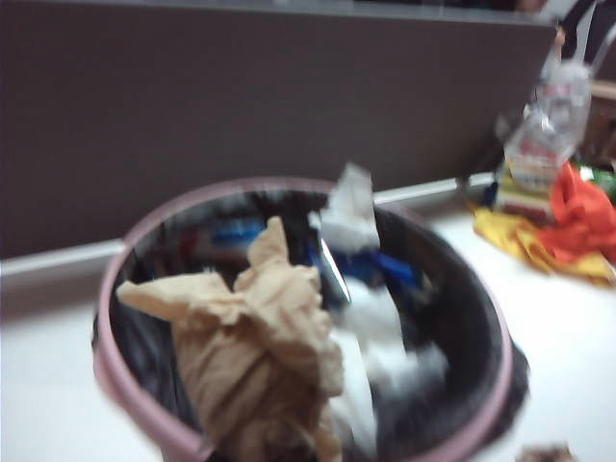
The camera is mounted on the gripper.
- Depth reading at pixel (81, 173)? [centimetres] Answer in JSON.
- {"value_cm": 56.1}
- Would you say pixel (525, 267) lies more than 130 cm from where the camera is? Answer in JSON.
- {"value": false}
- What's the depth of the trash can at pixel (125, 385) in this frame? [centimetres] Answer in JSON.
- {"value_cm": 20.7}
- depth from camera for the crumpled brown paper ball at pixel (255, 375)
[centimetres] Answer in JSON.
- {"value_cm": 7.9}
